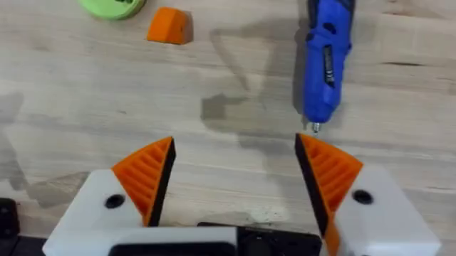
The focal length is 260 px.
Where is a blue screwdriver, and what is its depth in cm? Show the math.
Position in the image: (328, 41)
Edges: (305, 66), (342, 68)
Size in pixels = sqrt((342 - 305)^2 + (68 - 66)^2) = 37 px
Actual size: about 4.3 cm
Depth = focal length * actual size / size in pixels = 260 * 4.3 / 37 = 30.2 cm
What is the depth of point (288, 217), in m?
0.419
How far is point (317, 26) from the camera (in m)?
0.303
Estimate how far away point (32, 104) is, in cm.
37.6
